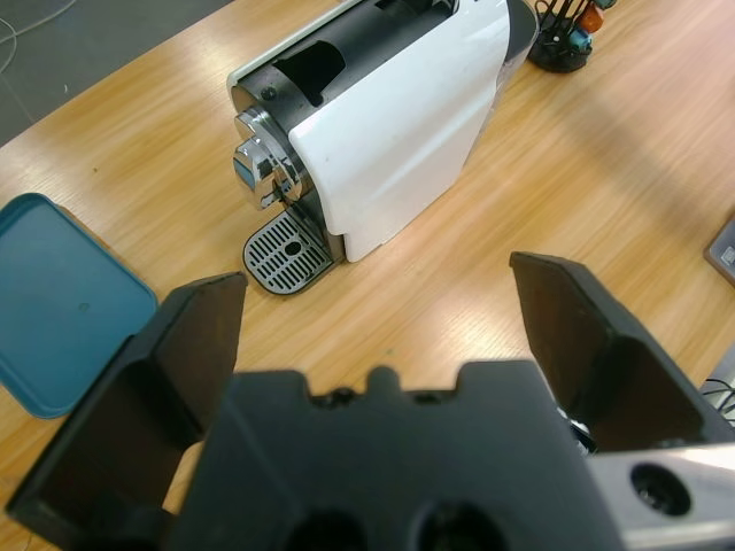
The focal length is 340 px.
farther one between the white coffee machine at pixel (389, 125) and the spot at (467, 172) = the spot at (467, 172)
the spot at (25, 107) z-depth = 125.9 cm
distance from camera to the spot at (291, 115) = 20.0 cm
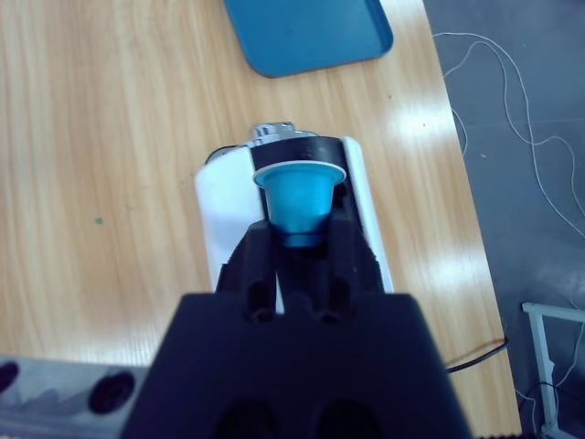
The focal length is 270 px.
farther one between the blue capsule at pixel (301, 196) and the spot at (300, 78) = the spot at (300, 78)
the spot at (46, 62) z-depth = 28.6 cm
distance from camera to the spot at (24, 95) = 27.7 cm
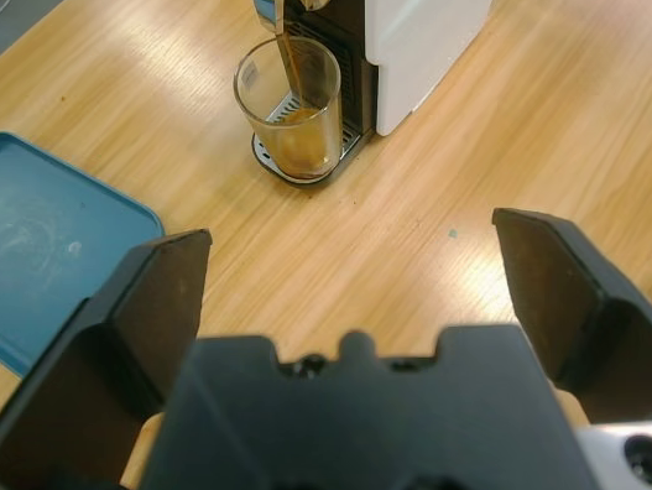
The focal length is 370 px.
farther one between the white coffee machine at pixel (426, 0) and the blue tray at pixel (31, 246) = the blue tray
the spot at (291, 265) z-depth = 32.7 cm
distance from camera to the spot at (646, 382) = 6.0 cm
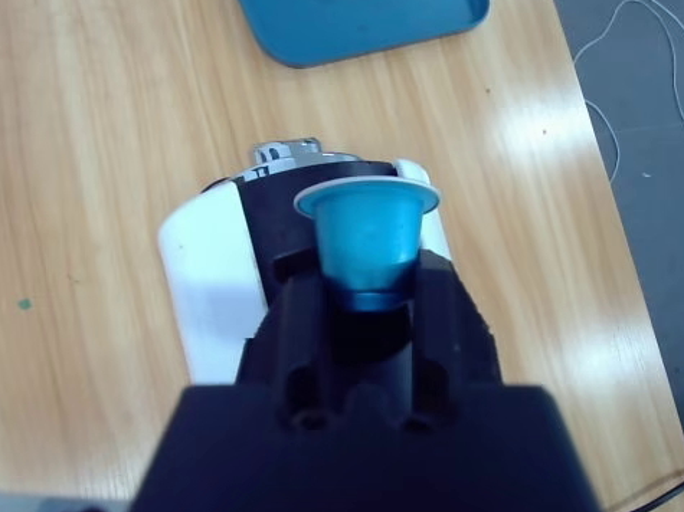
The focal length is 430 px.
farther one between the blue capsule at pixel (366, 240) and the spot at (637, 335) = the spot at (637, 335)
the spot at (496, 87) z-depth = 42.4 cm
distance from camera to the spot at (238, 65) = 36.5 cm
